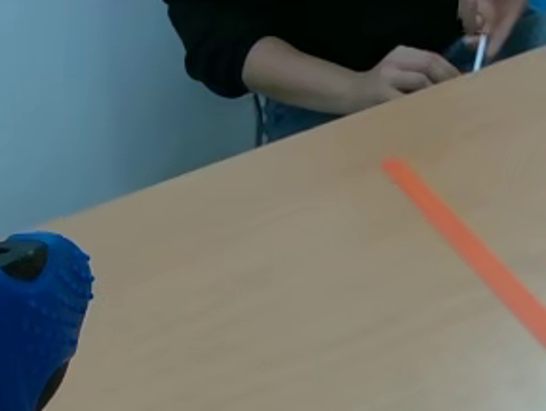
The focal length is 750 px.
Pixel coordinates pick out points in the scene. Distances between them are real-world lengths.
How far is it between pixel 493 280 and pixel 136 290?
0.259m

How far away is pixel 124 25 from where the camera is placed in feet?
3.390

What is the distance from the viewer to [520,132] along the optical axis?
2.044ft

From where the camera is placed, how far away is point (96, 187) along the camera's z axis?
1100 millimetres

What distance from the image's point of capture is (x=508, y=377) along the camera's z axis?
42.8 cm

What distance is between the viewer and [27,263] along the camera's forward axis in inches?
4.06

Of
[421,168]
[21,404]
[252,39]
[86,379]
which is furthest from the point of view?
[252,39]

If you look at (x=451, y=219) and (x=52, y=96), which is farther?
(x=52, y=96)

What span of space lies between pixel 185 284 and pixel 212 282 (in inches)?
0.81

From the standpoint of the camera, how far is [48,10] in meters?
0.964

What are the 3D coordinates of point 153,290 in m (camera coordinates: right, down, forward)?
(-0.088, 0.063, 0.558)

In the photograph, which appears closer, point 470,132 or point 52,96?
point 470,132

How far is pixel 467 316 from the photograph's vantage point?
47.3 centimetres

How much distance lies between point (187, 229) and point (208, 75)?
1.428 ft

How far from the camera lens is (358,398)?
1.444 feet

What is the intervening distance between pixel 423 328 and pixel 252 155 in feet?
0.880

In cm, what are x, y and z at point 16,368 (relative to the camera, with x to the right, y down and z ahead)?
(-3.4, 2.2, 10.1)

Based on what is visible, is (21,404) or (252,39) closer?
(21,404)

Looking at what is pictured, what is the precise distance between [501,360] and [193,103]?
79.0 cm

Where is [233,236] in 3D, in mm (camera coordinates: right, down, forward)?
(-31, 25, 590)

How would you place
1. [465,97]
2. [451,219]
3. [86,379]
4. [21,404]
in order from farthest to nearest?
[465,97] → [451,219] → [86,379] → [21,404]

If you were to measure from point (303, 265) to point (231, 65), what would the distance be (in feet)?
1.645

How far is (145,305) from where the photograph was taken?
1.793ft
